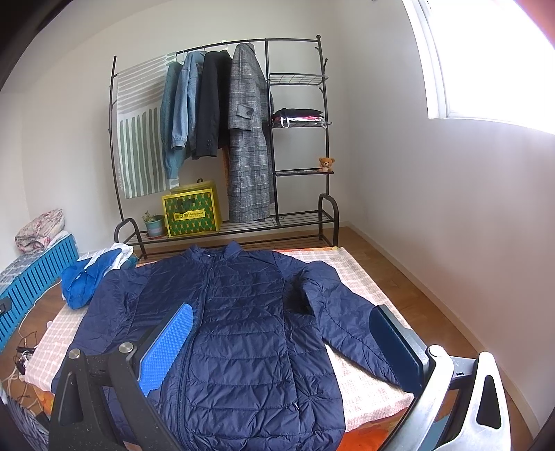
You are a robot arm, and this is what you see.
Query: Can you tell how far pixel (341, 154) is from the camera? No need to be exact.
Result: Roughly 165 cm from the viewpoint.
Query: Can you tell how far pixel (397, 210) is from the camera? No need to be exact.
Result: Roughly 116 cm from the viewpoint.
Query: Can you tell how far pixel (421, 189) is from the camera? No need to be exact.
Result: Roughly 91 cm from the viewpoint.
